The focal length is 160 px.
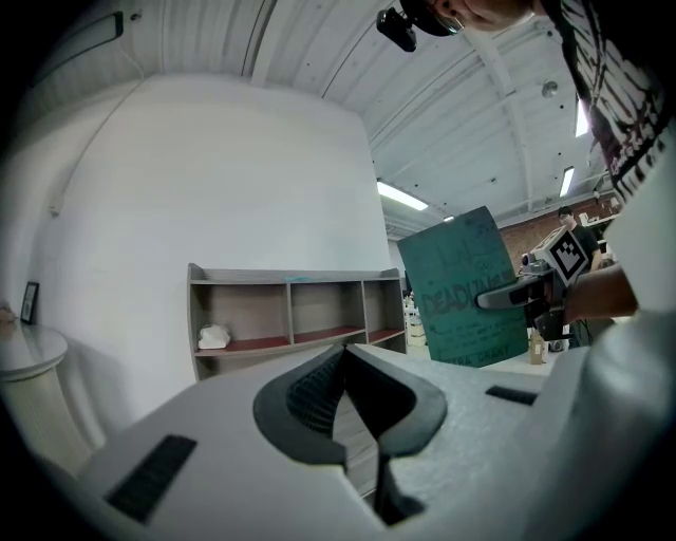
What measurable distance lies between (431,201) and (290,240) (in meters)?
3.374

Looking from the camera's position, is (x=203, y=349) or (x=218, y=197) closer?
(x=203, y=349)

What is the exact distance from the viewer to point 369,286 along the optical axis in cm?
85.3

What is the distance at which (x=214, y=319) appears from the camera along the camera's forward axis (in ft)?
1.557

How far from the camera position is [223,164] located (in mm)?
562

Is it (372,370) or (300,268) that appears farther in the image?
(300,268)

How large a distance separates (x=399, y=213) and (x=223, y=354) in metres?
3.754

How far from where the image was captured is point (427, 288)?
0.246m

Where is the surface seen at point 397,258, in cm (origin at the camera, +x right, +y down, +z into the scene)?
(176.7, -30.8, 481.2)

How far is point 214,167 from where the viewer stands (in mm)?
540

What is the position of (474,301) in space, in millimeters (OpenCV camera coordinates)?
(206, 52, 200)

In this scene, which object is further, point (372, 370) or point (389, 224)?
point (389, 224)

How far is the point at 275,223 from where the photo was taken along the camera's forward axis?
2.150ft

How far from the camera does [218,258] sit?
0.516 meters

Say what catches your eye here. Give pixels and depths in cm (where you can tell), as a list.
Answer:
- book [464, 291]: 21.1 cm
- shelf [285, 277]

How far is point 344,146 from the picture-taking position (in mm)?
986

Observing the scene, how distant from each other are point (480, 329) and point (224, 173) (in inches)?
38.54

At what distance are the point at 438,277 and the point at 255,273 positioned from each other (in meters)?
0.595
